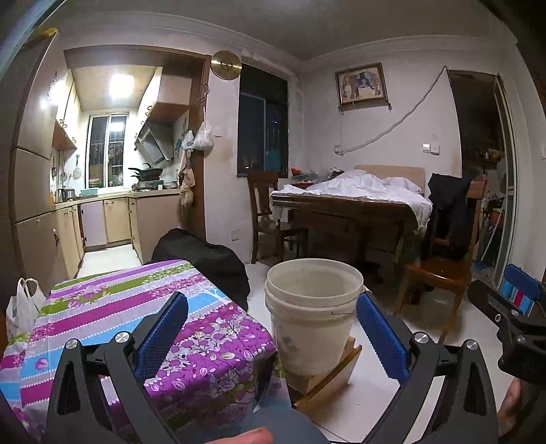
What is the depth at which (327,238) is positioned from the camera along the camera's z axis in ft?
5.169

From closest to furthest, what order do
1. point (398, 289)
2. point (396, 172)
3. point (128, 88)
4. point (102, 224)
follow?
point (398, 289), point (396, 172), point (128, 88), point (102, 224)

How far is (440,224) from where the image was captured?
1.042 meters

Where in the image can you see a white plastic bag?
(22, 307)

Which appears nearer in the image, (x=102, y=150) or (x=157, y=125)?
(x=157, y=125)

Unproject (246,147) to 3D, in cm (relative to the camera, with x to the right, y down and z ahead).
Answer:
(-26.3, -86.9, 200.8)

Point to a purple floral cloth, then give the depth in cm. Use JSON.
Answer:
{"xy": [112, 314], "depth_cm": 36.9}

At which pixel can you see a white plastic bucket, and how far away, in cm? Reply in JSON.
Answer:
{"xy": [312, 315], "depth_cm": 40.3}

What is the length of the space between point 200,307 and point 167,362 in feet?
0.615

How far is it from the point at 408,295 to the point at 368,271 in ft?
1.241

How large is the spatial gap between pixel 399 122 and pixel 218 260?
2.021m

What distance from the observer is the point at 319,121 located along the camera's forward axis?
7.272 ft

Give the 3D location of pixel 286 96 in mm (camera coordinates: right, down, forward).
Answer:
(189, -1754, 2285)

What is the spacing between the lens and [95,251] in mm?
2315

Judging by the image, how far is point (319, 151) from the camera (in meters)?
2.306

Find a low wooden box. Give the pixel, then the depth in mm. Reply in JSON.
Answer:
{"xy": [328, 379], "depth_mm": 510}

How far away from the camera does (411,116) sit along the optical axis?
1.404 meters

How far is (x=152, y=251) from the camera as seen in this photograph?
1.713 m

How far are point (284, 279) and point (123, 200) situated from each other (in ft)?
10.097

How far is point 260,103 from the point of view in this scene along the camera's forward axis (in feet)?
6.692

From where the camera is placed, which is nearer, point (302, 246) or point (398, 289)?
point (398, 289)
